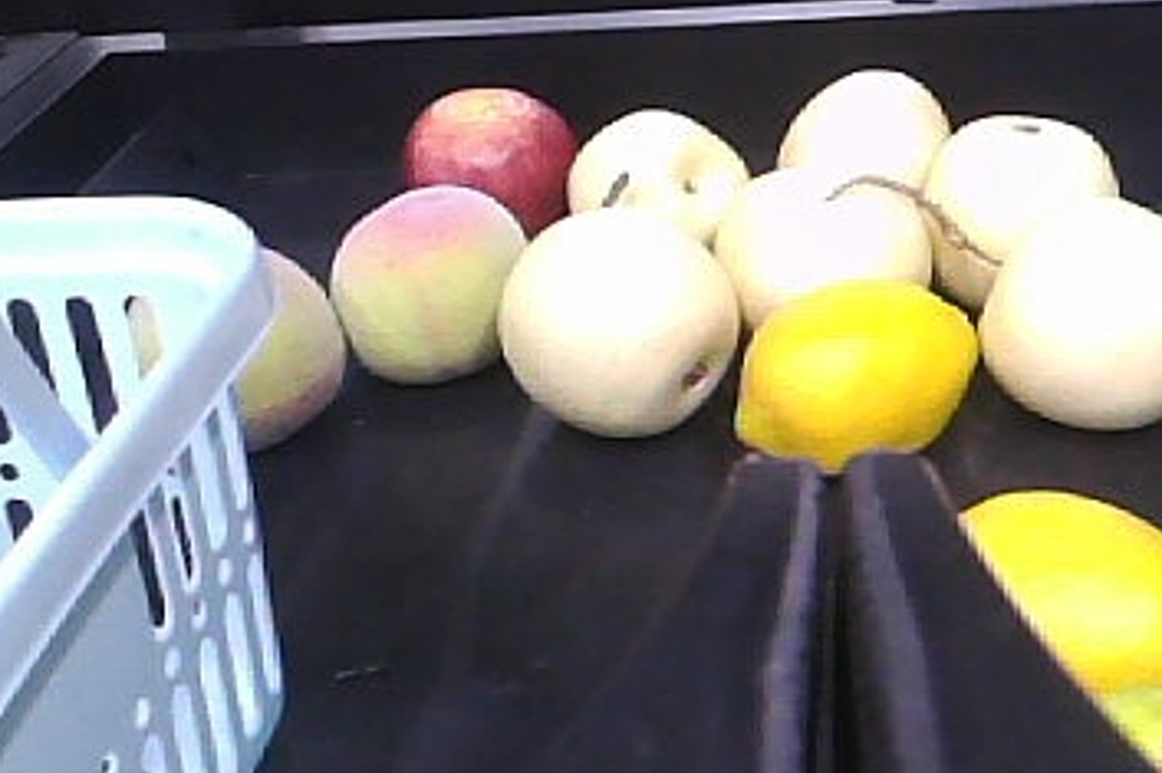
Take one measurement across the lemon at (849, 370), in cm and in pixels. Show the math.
Physical size ≈ 7.7 cm
Edges: (751, 343), (964, 403)
Size in pixels = √((964 − 751)² + (403 − 343)²) = 221 px
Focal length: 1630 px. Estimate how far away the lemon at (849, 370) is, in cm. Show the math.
Distance from the camera = focal length × physical size ÷ size in pixels = 1630 × 7.7 ÷ 221 = 56.8 cm
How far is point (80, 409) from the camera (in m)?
0.467
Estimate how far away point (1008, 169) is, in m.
0.631
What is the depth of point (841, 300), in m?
0.565
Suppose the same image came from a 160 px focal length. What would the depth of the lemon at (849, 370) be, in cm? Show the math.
Distance from the camera = focal length × physical size ÷ size in pixels = 160 × 7.7 ÷ 221 = 5.6 cm
